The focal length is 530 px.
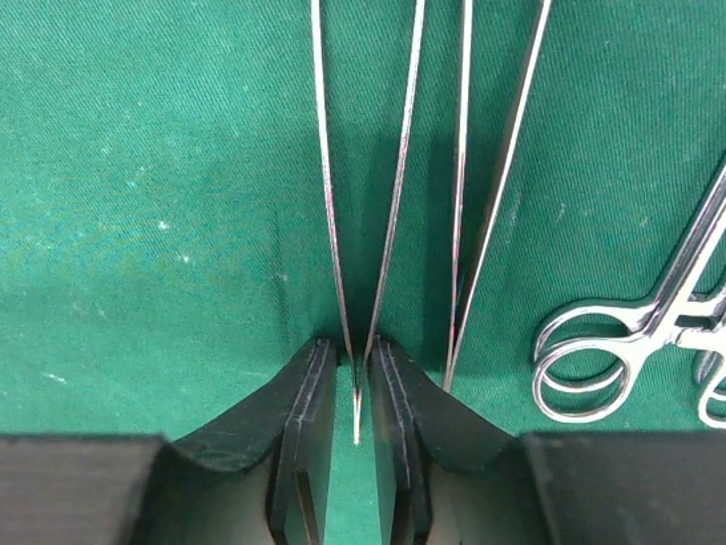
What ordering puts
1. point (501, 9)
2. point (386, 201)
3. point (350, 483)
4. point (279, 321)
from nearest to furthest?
point (501, 9) → point (386, 201) → point (279, 321) → point (350, 483)

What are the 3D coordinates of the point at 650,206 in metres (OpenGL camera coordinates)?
(0.065, 0.015, -0.119)

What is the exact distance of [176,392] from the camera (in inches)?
6.28

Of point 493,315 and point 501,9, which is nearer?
point 501,9

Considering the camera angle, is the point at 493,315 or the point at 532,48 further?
the point at 493,315

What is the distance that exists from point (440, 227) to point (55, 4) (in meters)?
0.093

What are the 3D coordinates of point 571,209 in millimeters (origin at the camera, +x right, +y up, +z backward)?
(48, 14, -120)

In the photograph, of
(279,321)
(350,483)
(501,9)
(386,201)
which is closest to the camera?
(501,9)

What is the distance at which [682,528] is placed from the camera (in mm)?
29

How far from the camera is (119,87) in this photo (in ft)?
0.363

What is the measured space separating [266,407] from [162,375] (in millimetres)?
78

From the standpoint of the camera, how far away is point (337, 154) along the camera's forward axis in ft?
0.380

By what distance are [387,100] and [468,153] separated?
0.069 feet

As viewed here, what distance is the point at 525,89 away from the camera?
0.105 m

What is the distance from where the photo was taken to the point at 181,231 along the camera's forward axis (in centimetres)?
12.9

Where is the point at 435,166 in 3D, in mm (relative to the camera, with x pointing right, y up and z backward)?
(16, 23, -116)

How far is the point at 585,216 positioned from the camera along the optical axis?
0.121m

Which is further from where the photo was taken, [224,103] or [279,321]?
[279,321]

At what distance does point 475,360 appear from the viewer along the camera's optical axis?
146mm

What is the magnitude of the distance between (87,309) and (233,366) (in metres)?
0.043

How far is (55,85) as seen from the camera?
0.111m

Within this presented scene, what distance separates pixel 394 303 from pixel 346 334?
0.052 feet

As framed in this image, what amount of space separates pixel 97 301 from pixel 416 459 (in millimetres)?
112
